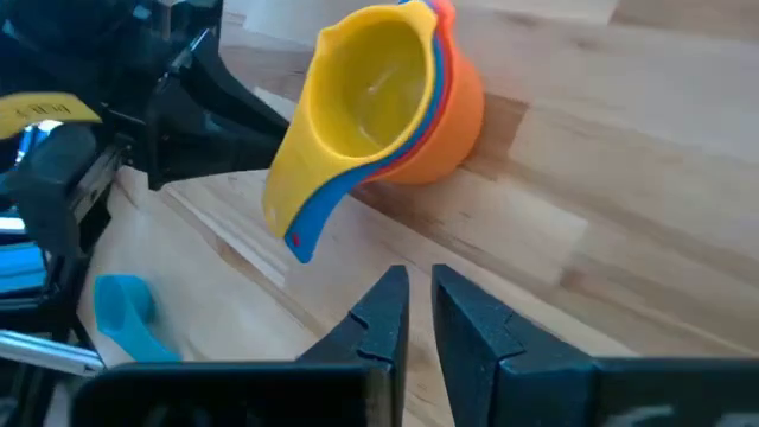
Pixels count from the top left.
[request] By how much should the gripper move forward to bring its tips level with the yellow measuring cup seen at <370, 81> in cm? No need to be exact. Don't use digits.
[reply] eleven centimetres
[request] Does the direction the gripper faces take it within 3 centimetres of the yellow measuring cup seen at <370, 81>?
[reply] no
